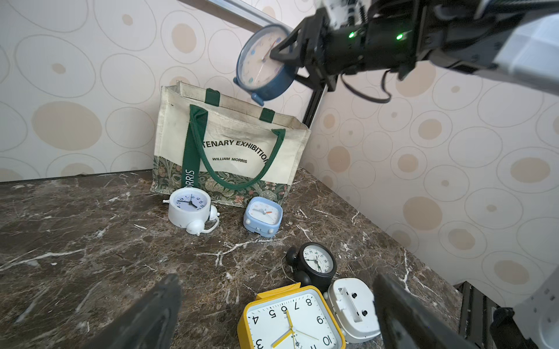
With the gripper opened to 4.1 cm, will the light blue alarm clock at <263, 217> fit between the fingers? Write 1 for yes and 0 for no.
=> 0
Give the 3D distance separating the green handle at <198, 113> and the white round alarm clock at <191, 208>. Round it.
=> approx. 20 cm
